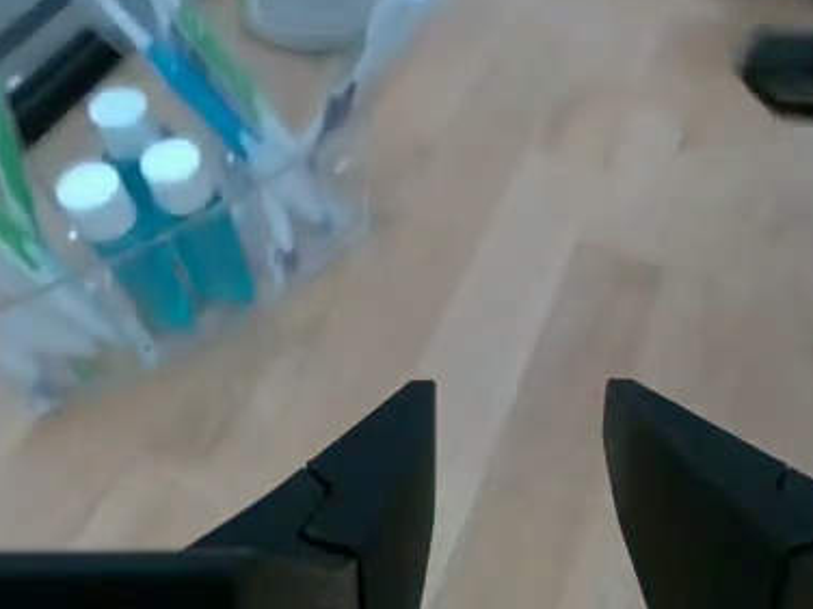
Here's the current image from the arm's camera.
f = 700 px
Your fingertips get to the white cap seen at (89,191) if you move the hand 14 centimeters left, 0 centimeters up and 15 centimeters forward.
